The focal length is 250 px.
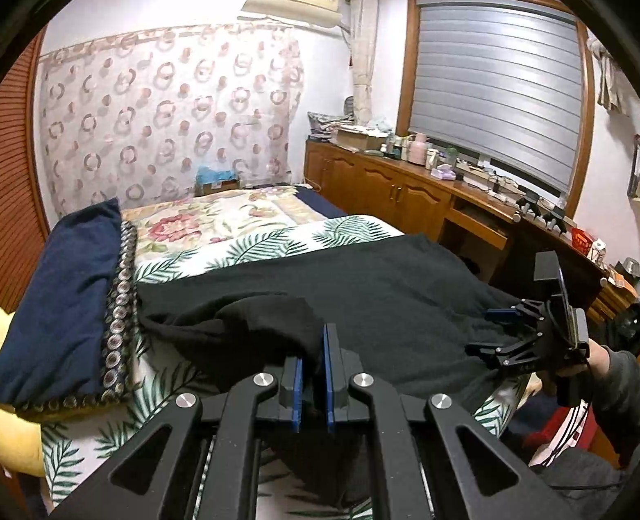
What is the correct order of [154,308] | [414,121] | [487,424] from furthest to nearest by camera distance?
[414,121], [154,308], [487,424]

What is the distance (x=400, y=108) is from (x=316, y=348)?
211.2 cm

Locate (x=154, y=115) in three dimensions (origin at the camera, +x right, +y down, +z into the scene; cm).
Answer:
(-116.3, -104.2, 128.2)

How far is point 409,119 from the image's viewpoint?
1683 mm

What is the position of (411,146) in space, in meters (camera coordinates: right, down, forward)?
(0.645, -0.796, 1.552)

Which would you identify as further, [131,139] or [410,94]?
[410,94]

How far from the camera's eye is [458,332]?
10.89 inches

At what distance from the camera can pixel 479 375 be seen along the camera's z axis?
0.684 feet

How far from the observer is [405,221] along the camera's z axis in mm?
1445

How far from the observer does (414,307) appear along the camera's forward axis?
0.318 meters

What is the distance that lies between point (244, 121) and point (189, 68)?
65.3 cm

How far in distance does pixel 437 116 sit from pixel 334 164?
89.9cm

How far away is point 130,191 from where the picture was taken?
56.42 inches

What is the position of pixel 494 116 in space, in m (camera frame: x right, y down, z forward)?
(1.117, -0.921, 1.121)

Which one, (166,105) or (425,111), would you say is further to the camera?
(425,111)

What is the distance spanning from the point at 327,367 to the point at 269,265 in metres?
0.293

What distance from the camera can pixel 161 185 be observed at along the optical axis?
1574 millimetres

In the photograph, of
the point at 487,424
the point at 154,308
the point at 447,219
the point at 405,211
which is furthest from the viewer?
the point at 405,211

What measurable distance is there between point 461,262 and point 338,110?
7.365 ft

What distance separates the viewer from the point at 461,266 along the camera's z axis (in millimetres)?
410

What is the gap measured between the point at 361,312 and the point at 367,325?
0.079ft

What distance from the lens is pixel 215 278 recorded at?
318mm
